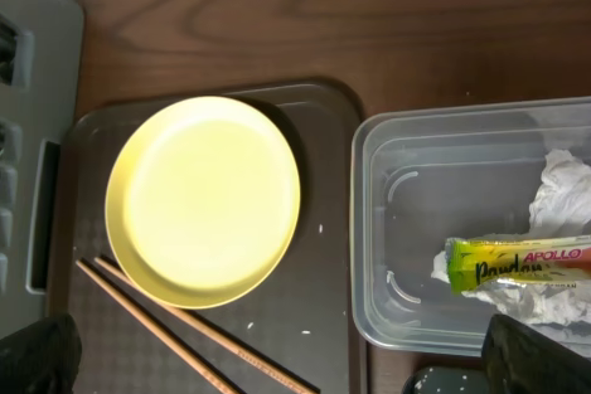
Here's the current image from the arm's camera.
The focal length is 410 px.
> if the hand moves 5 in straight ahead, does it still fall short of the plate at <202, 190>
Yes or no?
yes
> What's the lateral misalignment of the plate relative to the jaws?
left 2.7 in
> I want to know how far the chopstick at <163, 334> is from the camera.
14.3 in
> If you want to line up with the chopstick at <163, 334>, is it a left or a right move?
left
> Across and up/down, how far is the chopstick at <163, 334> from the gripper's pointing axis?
left 4.0 in / down 7.4 in
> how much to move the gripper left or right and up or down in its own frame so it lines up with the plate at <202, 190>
left 2.7 in / down 3.1 in
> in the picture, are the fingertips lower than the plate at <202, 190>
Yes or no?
yes
